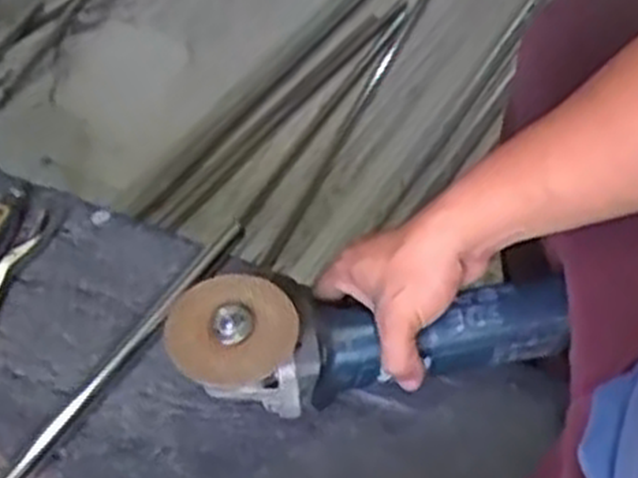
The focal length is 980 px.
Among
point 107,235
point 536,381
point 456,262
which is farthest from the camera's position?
point 107,235

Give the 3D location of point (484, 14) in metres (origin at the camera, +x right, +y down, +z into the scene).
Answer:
(0.253, -0.344, 1.520)

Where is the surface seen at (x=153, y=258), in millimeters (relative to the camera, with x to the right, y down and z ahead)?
(-136, 16, 808)

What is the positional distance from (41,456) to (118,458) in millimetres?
55

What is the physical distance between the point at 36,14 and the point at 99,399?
98.8cm

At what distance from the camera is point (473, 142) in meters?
1.38

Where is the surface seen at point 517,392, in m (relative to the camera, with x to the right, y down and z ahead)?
(0.146, 0.113, 0.718)

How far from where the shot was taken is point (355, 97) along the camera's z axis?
4.782ft

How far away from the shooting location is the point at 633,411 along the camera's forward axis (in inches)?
17.15

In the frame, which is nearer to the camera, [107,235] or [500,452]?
[500,452]

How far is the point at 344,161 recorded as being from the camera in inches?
54.88

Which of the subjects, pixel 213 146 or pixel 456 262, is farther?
pixel 213 146

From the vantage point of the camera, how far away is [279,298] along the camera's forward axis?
0.68 m

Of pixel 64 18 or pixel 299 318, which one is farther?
pixel 64 18

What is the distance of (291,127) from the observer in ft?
4.72

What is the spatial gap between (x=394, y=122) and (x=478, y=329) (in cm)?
77.9

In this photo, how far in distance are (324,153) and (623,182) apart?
2.855 feet

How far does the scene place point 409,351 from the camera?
0.66 meters

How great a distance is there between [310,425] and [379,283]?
5.10 inches

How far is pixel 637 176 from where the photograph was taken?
0.55 metres

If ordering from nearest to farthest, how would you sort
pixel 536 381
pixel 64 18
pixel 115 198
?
pixel 536 381, pixel 115 198, pixel 64 18

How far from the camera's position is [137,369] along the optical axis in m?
0.75

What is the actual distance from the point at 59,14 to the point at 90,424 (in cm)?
98.1
